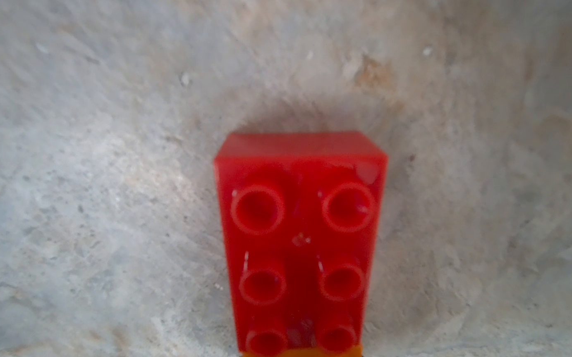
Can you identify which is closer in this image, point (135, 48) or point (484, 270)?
point (135, 48)

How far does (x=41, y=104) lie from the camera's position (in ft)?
0.217

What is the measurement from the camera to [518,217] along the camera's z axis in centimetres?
7.9

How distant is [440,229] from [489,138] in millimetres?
26

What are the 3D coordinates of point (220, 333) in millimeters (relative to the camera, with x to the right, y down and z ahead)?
(-22, 49, 90)

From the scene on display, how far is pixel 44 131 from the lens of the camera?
68 millimetres

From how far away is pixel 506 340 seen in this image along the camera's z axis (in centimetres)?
9.7

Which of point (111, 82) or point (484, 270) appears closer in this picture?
point (111, 82)

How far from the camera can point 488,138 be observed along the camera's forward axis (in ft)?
0.234

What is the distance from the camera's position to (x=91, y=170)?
71mm

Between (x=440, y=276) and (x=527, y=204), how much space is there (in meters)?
0.031

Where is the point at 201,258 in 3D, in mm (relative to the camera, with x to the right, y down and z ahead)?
(-25, 22, 80)

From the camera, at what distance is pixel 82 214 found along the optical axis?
7.5 centimetres

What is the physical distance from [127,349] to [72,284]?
0.028 metres

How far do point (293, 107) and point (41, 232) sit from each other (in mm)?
74

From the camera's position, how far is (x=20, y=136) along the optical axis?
2.69 inches
